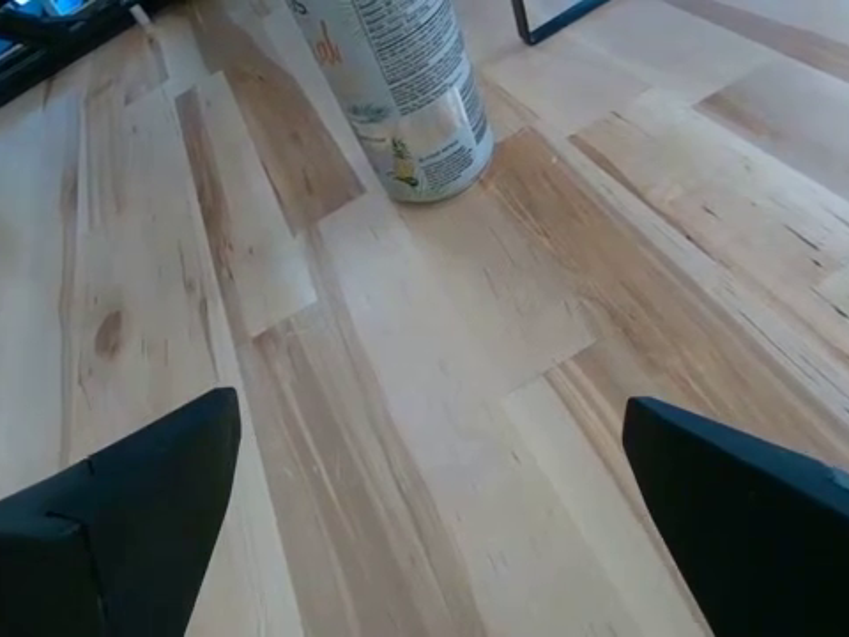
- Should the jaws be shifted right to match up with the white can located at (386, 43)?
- no
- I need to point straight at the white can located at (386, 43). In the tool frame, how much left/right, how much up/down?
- 1.2 cm left and 7.6 cm up
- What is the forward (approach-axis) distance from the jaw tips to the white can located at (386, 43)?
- 12.9 cm
